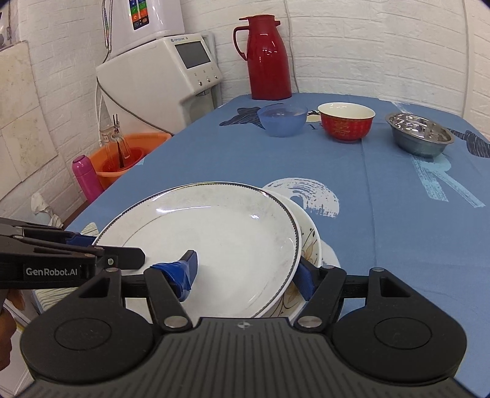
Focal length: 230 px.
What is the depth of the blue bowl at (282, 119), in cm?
43.1
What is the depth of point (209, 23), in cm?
67.3
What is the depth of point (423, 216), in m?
0.21
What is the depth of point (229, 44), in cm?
71.2
